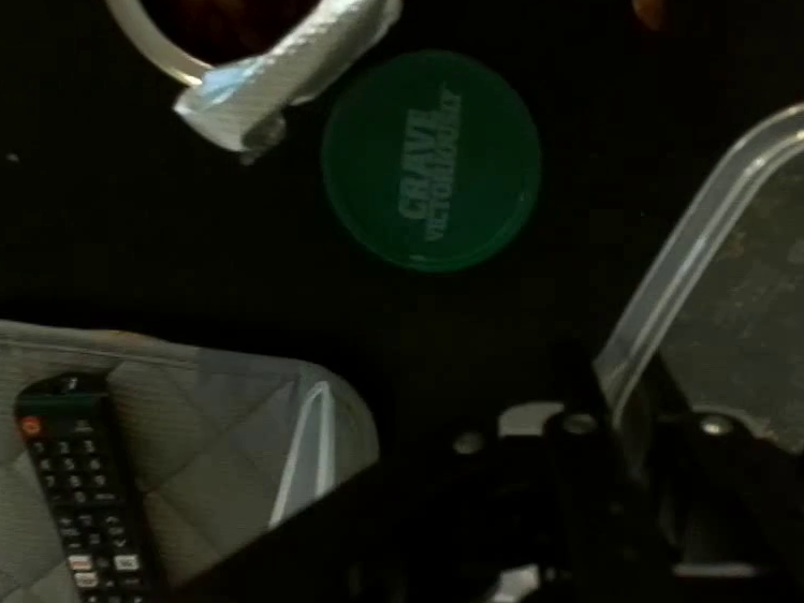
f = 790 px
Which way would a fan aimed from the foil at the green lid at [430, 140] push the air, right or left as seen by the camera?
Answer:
Right.
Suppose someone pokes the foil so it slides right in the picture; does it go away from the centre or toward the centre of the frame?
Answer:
Toward the centre.
